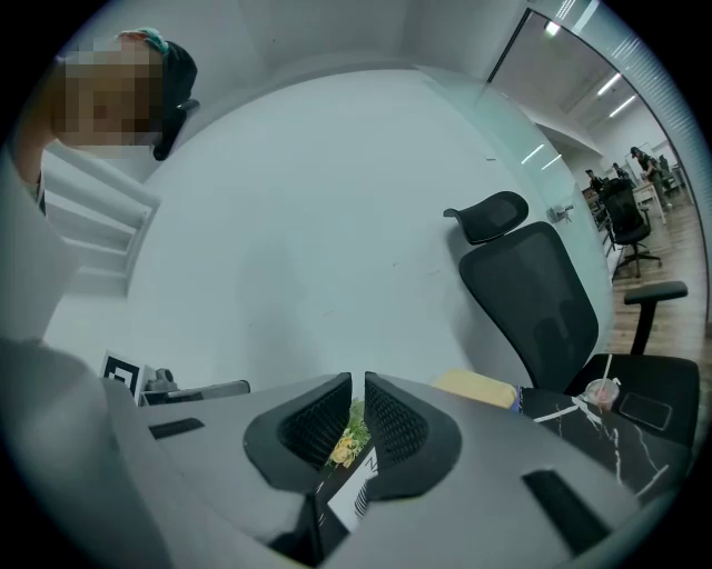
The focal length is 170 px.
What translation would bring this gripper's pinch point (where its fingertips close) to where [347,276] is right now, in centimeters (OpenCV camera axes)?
(-2.2, -8.9, 45.1)

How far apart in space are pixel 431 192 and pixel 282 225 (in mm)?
594

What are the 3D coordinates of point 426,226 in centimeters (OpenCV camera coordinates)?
(26.0, -22.5, 57.7)

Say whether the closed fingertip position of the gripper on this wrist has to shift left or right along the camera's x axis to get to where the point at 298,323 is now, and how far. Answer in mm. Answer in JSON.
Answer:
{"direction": "left", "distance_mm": 186}

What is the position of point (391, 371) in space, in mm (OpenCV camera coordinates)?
(117, 286, 526)

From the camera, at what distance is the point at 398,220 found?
0.58 m

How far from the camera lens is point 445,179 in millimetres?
600

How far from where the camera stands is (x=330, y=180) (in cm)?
59.5

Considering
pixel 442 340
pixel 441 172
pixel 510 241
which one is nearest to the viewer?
pixel 510 241

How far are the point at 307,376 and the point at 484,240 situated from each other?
71.1 centimetres

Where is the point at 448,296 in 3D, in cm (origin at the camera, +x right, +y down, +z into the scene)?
(32.7, 3.3, 55.2)

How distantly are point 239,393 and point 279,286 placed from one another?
0.42m

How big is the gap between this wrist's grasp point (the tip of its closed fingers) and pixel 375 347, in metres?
0.46

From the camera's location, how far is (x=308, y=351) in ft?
1.75

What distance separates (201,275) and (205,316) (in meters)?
0.17

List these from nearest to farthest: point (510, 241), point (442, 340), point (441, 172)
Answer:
point (510, 241), point (442, 340), point (441, 172)

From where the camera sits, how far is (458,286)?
55.6 cm

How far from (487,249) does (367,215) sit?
1.336 ft

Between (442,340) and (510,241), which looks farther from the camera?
(442,340)

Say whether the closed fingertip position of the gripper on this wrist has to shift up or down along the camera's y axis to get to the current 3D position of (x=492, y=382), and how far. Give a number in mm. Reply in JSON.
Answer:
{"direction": "down", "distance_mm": 127}

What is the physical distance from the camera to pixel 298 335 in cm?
53.8

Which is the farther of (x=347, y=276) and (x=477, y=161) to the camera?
(x=477, y=161)

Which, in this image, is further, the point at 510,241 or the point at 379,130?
the point at 379,130

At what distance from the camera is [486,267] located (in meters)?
0.38

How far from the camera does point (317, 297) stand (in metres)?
0.55

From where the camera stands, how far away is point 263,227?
576 mm

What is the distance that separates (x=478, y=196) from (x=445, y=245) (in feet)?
1.07
